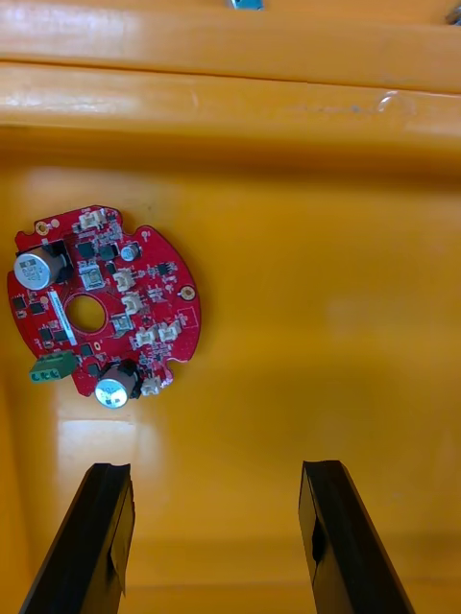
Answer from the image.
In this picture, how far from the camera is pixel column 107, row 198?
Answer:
16.7 centimeters
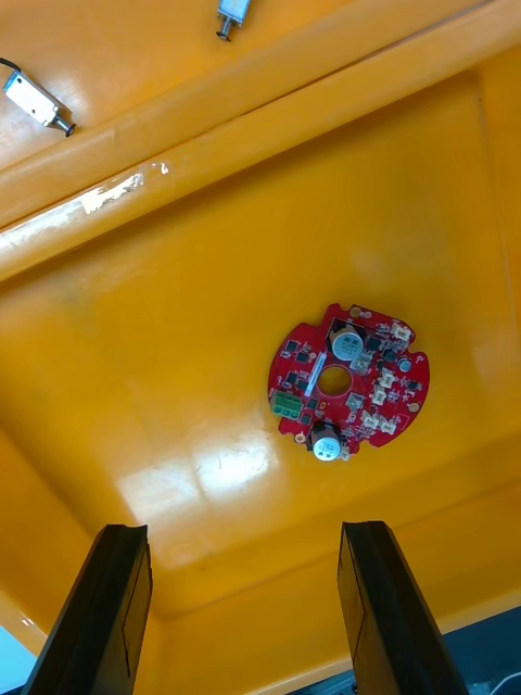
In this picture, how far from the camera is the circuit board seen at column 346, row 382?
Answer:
24.7 centimeters
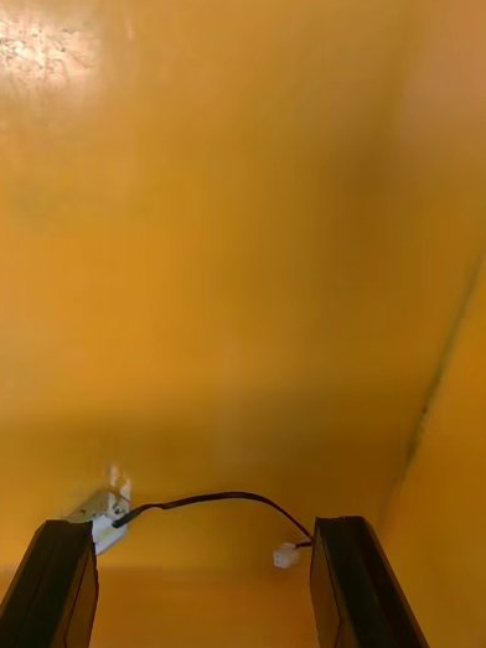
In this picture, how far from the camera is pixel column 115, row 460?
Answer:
13.8 centimeters
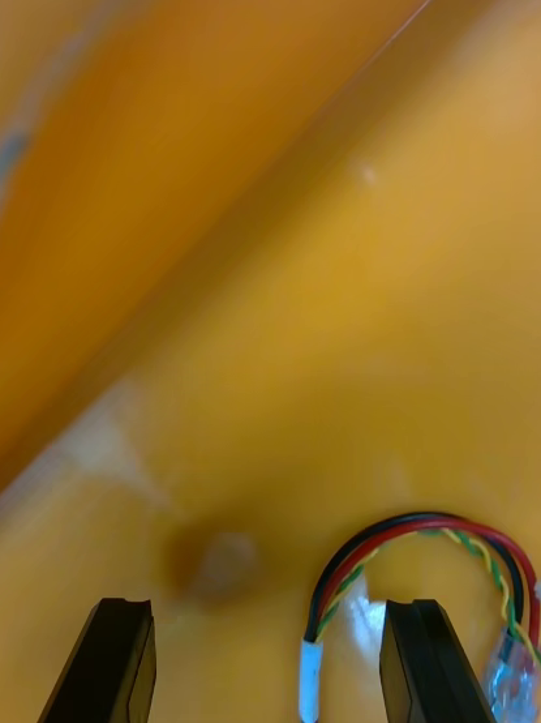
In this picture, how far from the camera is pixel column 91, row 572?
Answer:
11.2 centimeters
